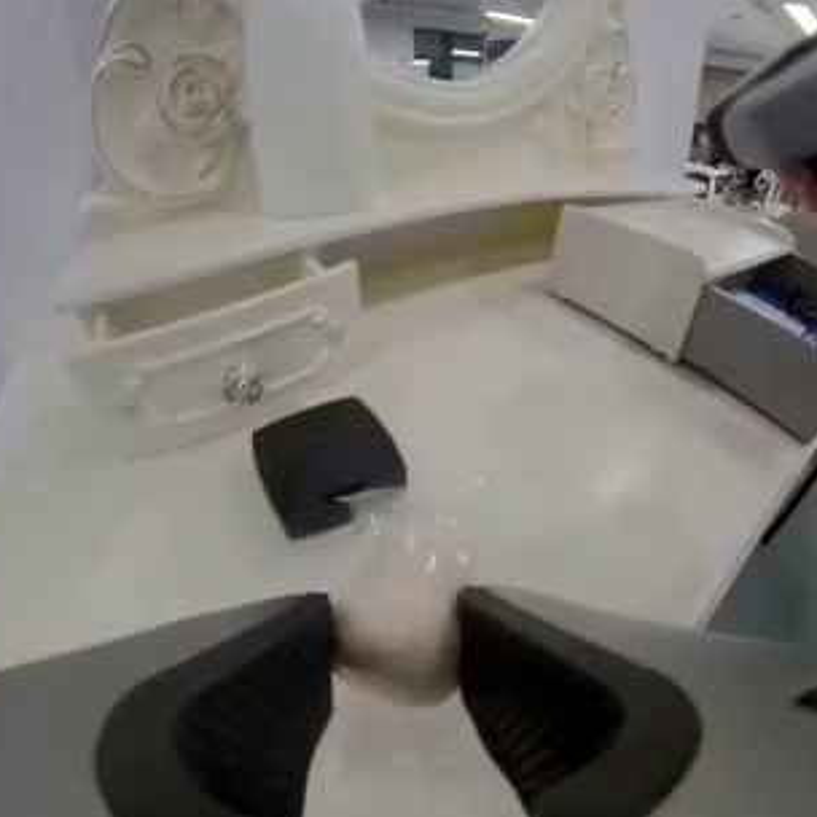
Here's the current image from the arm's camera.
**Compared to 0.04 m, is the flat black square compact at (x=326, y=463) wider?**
Yes

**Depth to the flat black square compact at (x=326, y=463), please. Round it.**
0.19 m

